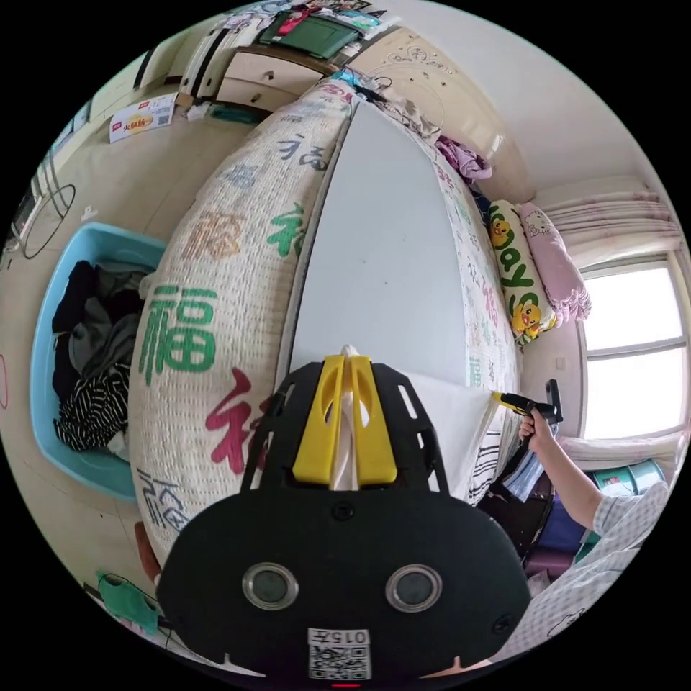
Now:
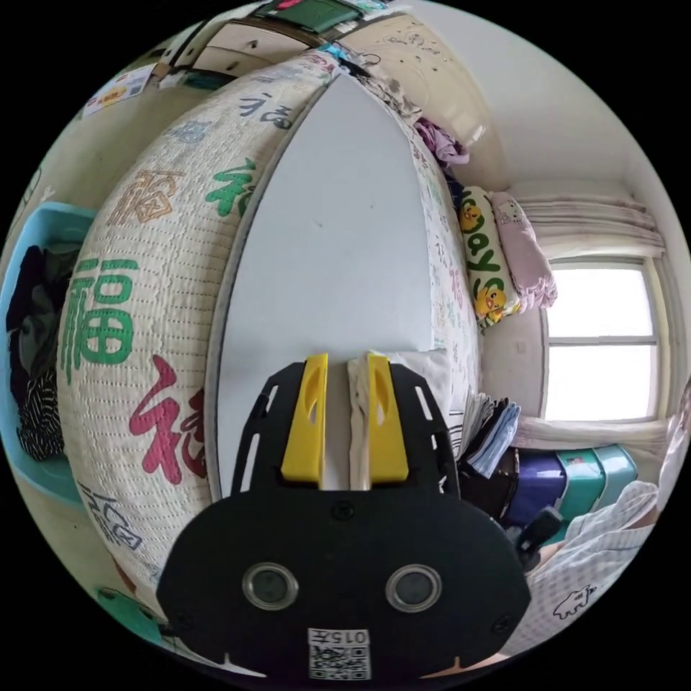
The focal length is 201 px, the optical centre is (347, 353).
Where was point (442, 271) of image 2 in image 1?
[475, 290]
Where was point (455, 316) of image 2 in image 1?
[491, 335]
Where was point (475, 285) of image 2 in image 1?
[510, 302]
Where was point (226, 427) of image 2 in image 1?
hidden
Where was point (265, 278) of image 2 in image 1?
[323, 309]
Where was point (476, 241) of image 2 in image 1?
[508, 256]
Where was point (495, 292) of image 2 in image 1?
[530, 308]
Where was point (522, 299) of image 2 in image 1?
[557, 312]
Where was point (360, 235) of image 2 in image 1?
[397, 267]
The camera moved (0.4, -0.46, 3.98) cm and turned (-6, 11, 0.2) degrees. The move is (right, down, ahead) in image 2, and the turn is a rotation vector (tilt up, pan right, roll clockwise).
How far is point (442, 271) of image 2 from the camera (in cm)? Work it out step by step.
Same point in image 1: (475, 290)
Lens distortion: too large to triangulate
Depth by eye: about 56.4 cm
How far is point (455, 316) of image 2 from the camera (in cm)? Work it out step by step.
Same point in image 1: (491, 335)
Lens distortion: too large to triangulate
Depth by eye: about 64.9 cm
